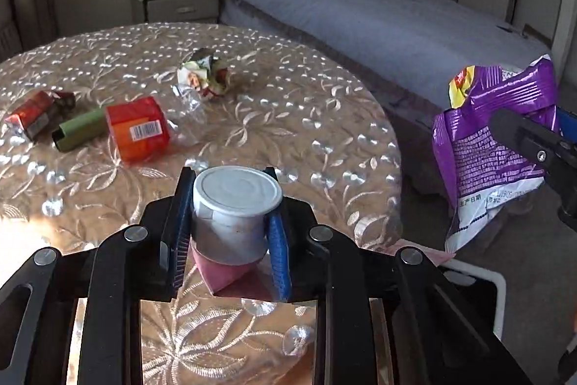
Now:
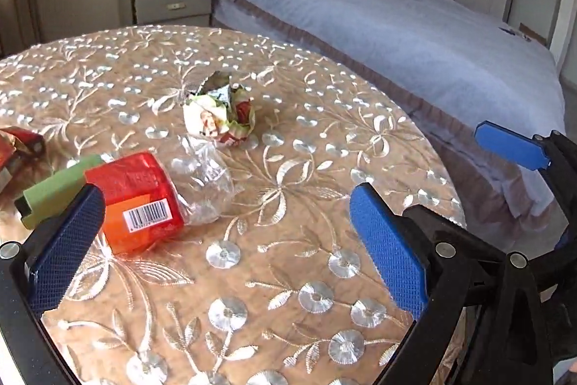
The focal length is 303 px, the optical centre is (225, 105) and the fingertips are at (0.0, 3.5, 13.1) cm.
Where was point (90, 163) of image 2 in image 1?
[109, 106]
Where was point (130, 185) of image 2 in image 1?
[135, 112]
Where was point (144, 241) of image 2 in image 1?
[142, 149]
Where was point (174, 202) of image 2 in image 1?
[165, 123]
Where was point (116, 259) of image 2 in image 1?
[122, 165]
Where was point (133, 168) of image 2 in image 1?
[139, 104]
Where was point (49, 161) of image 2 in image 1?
[76, 113]
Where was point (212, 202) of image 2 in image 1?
[194, 133]
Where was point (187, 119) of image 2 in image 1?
[179, 78]
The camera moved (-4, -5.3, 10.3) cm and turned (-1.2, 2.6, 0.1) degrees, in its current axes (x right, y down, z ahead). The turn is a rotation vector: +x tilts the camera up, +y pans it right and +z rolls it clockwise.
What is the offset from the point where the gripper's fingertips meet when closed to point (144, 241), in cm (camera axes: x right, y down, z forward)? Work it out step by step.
Match in image 1: (142, 149)
Lens distortion: too large to triangulate
Depth ≈ 18.2 cm
Right of the camera ≈ -5.4 cm
Down from the camera ≈ 9.0 cm
Offset = (right, down, depth) - fingertips = (-5.4, 9.0, 18.2) - (0.0, 3.5, 13.1) = (-5.4, 5.5, 5.1) cm
Between the fingers? no
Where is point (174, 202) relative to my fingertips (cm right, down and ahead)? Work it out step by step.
Match in image 1: (165, 123)
Lens distortion: small
Without the rotation = (165, 123) rotated by (1.2, -2.6, -0.1) degrees = (151, 117)
Shift in y = 117 - 202 = -85 px
Pixels from centre = 117 - 105 = 12 px
Depth = (focal length * move down - pixels from centre * move ahead) / shift = (303 * (-5.3) - 12 * 10.3) / (-85) = (-1605.9 - 123.6) / (-85) = -1729.5 / (-85) = 20.3 cm
Right of the camera ≈ -3.5 cm
Down from the camera ≈ 6.8 cm
Offset = (right, down, depth) - fingertips = (-3.5, 6.8, 20.3) - (0.0, 3.5, 13.1) = (-3.5, 3.3, 7.2) cm
Between the fingers? no
